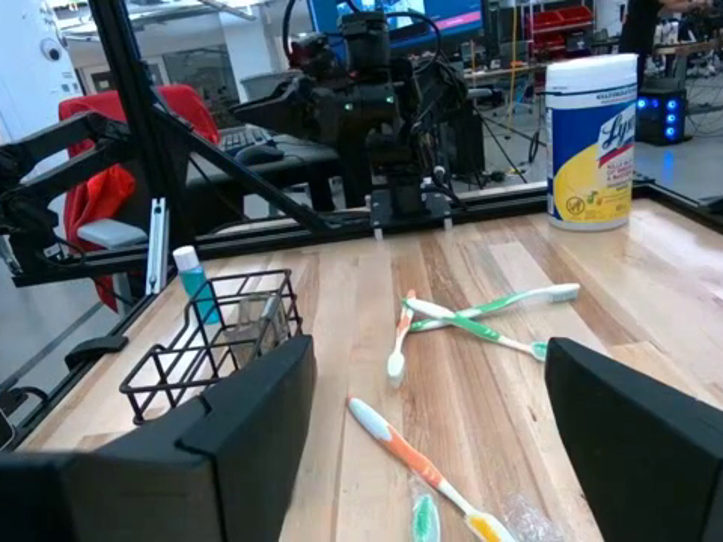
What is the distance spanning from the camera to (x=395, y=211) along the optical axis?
76.8 centimetres

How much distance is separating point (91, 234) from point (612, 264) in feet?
4.34

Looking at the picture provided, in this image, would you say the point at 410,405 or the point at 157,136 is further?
the point at 157,136

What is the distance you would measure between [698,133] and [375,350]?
5.52 m

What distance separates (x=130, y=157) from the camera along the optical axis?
755 millimetres

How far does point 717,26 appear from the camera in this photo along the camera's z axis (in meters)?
4.33

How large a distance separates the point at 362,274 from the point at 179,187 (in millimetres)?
330

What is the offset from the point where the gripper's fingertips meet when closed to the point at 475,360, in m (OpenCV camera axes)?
(0.083, 0.059, 0.309)

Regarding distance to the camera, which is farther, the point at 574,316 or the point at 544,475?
the point at 574,316

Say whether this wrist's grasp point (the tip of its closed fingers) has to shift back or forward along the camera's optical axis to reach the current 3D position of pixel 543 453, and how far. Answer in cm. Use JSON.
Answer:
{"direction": "forward", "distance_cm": 20.0}

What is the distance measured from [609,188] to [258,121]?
448 millimetres

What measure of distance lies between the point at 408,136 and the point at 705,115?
566.2 centimetres

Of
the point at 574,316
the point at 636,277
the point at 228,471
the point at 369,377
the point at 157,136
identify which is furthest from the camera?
the point at 157,136

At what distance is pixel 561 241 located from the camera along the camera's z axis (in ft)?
2.06

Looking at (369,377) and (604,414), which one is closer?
(604,414)

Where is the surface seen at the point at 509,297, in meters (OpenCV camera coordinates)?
(0.150, 0.027, 0.485)

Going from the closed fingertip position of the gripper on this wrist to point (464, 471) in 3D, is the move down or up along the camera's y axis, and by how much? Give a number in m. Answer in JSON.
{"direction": "down", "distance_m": 0.109}

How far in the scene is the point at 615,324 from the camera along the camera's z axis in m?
0.43

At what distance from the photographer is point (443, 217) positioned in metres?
0.74

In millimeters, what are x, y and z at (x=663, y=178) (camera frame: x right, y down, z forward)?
(2302, -706, 3592)

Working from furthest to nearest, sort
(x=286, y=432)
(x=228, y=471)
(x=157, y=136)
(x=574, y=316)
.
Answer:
1. (x=157, y=136)
2. (x=574, y=316)
3. (x=286, y=432)
4. (x=228, y=471)

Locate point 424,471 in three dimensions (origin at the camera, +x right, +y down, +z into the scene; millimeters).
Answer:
(40, 128, 309)

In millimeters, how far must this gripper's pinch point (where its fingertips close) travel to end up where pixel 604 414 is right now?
39

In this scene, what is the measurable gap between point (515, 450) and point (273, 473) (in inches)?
10.85

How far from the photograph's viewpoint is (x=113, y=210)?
1.54 meters

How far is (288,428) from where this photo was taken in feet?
0.29

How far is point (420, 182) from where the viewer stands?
748 millimetres
